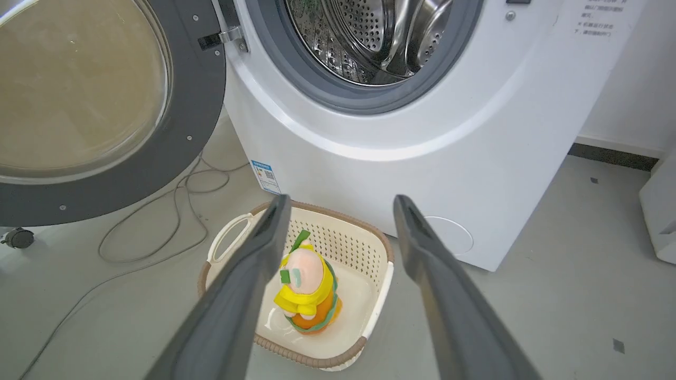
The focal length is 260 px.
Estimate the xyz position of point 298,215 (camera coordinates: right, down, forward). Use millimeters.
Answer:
(-80, 57, 537)

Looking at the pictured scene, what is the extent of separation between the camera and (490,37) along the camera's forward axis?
28.3 cm

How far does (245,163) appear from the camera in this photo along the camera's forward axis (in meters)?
0.927

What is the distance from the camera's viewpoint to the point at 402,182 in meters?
0.464

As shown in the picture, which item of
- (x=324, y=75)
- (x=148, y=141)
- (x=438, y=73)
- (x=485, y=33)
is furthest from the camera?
(x=324, y=75)

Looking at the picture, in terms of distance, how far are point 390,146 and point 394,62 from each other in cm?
40.5

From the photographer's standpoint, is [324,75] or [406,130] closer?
[406,130]

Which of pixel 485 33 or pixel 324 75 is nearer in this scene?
pixel 485 33

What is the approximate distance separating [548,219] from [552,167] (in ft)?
1.278

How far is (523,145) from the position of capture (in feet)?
1.054

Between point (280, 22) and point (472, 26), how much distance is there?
314mm

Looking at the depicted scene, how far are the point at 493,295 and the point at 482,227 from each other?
6.52 inches

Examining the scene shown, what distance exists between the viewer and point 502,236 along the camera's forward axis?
1.420ft

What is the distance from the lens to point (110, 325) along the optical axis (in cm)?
54.2

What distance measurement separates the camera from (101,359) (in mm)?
490

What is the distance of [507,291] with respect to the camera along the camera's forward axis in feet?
1.657

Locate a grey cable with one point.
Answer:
[138, 238]

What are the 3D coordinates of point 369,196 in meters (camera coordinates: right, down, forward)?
(0.066, 0.019, 0.537)
